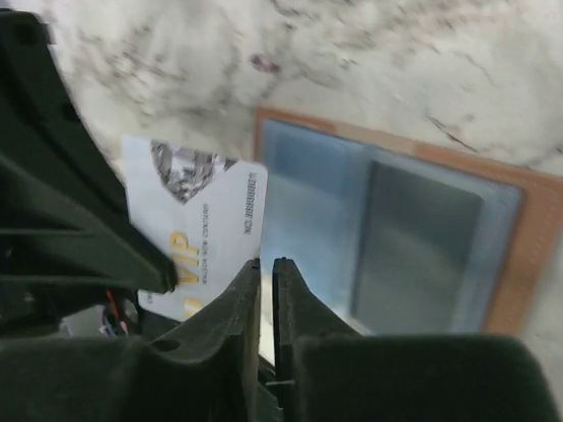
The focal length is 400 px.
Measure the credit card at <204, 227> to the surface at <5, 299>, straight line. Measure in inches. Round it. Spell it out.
fourteen inches
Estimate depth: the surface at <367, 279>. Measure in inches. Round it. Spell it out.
eight inches
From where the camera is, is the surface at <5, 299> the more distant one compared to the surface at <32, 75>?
yep
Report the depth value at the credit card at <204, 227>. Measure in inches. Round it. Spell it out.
six inches
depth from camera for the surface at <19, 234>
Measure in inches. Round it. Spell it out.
seven inches
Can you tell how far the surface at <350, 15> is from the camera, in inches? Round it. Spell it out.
seven inches
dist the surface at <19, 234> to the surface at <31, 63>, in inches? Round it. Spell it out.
three inches
